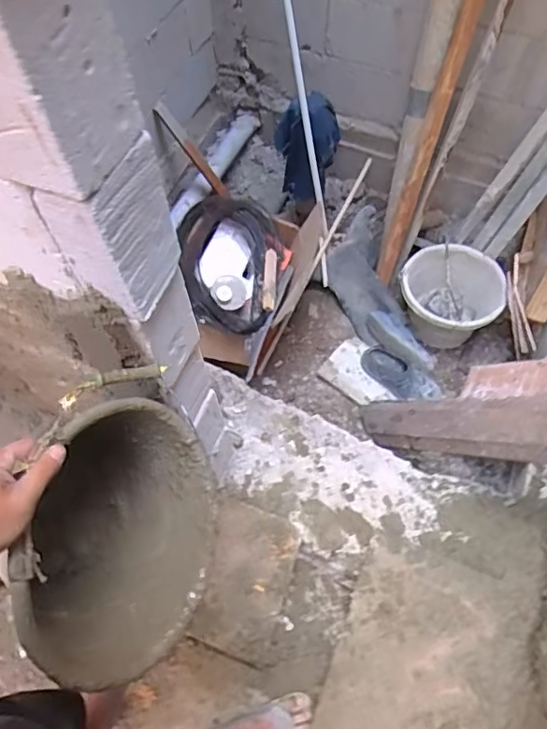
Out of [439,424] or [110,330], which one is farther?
[439,424]

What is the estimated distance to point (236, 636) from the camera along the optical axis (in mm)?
1211

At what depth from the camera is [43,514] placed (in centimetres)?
78.0

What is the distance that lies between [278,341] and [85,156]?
1.32 meters

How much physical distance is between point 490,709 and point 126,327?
39.39 inches

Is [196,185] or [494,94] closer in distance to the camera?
[494,94]

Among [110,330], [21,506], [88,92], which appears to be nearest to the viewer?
[88,92]

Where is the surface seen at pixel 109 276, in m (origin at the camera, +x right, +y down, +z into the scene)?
(-0.163, -0.089, 0.527)

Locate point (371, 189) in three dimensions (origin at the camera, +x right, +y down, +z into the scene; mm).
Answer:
(346, -624, 1903)

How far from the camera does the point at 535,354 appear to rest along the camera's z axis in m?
1.63

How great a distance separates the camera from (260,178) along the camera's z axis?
6.566ft

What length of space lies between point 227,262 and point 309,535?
77.7cm

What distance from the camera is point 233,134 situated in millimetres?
1933

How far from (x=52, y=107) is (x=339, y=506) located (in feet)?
3.63

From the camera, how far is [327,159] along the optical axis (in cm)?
163.5

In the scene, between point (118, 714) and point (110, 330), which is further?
point (118, 714)

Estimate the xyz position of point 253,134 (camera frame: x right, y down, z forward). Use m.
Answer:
(-0.072, -0.845, 1.926)

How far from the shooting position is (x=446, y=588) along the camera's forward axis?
119.3 centimetres

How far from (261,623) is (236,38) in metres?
1.60

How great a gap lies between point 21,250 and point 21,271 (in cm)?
5.3

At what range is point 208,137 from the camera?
1942 millimetres

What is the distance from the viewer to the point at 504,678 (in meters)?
1.11

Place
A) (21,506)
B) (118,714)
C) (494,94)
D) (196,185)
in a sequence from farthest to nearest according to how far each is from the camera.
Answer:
1. (196,185)
2. (494,94)
3. (118,714)
4. (21,506)
